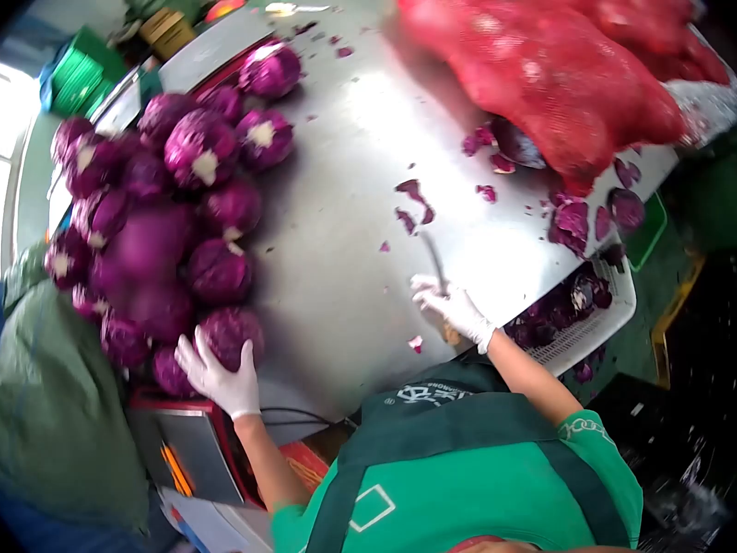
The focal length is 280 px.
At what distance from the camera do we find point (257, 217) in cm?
47.0

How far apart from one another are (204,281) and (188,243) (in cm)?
9.7

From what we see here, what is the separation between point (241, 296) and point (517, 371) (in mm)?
451

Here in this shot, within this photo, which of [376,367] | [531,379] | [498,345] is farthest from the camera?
[376,367]

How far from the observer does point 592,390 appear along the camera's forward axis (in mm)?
1014

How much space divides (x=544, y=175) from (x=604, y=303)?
2.173 feet

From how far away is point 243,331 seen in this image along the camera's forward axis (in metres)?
0.399

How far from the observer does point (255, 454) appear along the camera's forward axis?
0.318m

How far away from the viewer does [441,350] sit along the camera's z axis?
1.572ft

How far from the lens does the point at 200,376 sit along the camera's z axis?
1.100 ft

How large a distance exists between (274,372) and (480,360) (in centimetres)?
39.3

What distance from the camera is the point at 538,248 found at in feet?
1.601

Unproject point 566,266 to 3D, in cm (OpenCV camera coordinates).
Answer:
(41.0, -2.3, 48.2)

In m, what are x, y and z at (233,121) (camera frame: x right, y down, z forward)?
(-0.259, -0.299, 0.441)

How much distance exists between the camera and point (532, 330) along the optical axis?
88.8 cm

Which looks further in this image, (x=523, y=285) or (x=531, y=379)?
(x=523, y=285)

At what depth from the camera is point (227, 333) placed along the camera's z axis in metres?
0.381

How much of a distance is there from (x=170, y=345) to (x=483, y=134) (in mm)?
707

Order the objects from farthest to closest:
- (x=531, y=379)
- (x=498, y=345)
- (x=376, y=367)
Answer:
1. (x=376, y=367)
2. (x=498, y=345)
3. (x=531, y=379)

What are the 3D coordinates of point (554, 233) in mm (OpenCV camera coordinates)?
(368, -85, 468)

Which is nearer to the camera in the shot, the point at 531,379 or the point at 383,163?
the point at 531,379

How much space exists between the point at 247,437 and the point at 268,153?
0.447 m

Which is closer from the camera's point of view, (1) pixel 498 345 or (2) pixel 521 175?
(1) pixel 498 345
